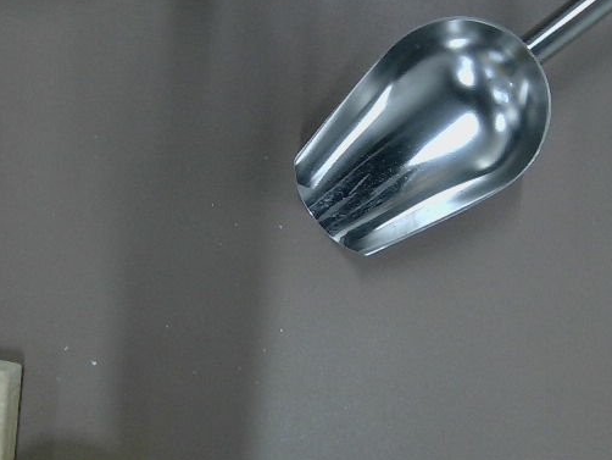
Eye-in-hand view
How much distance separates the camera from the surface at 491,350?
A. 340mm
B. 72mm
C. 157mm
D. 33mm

A

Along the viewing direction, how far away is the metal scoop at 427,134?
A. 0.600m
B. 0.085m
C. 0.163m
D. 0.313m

D

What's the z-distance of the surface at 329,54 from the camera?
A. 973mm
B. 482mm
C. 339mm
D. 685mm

C

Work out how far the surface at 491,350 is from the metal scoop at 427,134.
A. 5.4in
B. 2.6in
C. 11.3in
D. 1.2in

A

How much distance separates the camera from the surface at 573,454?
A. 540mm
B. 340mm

B

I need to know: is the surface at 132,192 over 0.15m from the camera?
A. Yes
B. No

A

